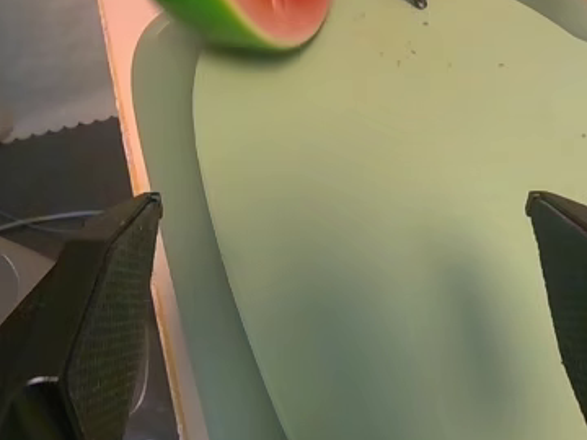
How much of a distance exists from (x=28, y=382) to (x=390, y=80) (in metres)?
0.223

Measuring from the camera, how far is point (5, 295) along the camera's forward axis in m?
0.378

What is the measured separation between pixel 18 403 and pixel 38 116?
133.7 centimetres

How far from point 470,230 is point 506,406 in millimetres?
63

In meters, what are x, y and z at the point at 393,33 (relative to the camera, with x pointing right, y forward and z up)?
(0.046, 0.294, 0.087)

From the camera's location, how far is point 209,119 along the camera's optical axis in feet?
0.844

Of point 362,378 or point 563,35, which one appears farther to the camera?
point 563,35

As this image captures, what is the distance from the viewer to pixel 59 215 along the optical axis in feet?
3.924

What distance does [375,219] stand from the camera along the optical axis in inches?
9.01

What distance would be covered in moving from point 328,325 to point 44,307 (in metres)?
0.124

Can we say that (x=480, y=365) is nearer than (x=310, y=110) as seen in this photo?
Yes

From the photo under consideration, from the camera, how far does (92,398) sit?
89 millimetres

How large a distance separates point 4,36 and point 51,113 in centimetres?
20.0

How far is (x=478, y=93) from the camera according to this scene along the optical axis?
270mm

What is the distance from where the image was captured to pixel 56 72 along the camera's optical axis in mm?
1236

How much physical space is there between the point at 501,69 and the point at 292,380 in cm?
16.9

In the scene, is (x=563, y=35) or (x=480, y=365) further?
(x=563, y=35)

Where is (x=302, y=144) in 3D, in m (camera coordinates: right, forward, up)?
(0.003, 0.251, 0.030)

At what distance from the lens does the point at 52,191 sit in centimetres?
123.0

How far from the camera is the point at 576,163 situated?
0.803 feet

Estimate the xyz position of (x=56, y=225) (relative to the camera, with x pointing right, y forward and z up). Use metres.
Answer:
(-0.438, 1.186, -0.010)
